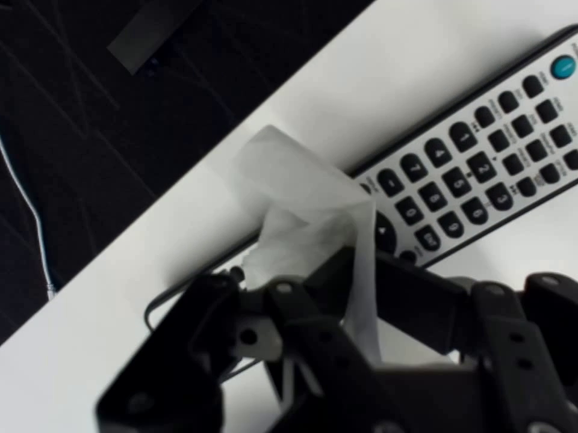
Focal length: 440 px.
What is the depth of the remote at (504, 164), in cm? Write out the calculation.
Real size ≈ 4.8 cm
Edge pixels: (469, 101), (530, 209)
Size in pixels = √((530 - 469)² + (209 - 101)²) = 124 px
Distance from the camera = focal length · real size / size in pixels = 440 · 4.8 / 124 = 17.0 cm
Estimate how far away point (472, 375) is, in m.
0.091
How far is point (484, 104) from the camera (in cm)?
15.6
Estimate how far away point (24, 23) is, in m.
0.926
